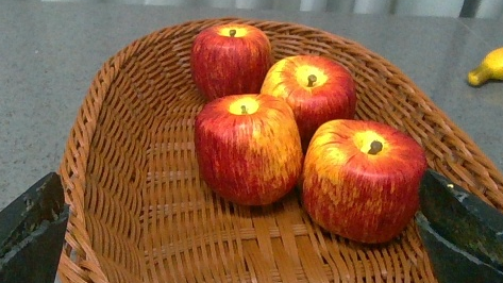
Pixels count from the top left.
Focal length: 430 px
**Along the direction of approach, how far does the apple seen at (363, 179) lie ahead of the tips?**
9.3 centimetres from the fingertips.

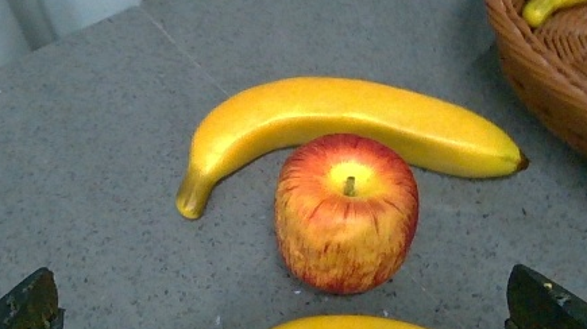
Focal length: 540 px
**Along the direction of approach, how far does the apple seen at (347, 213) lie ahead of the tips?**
10.9 centimetres from the fingertips.

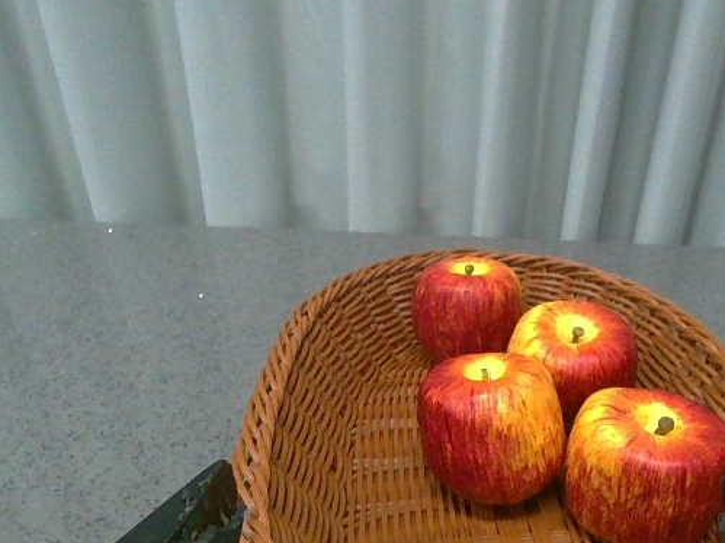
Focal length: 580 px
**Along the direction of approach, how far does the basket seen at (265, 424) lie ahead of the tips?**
11.7 centimetres from the fingertips.

